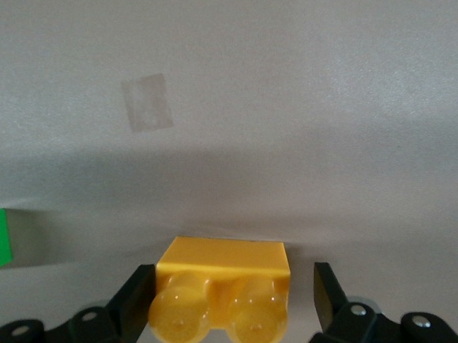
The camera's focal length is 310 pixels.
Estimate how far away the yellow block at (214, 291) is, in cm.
14.4
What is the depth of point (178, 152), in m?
0.170
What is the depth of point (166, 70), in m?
0.167
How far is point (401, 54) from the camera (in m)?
0.170
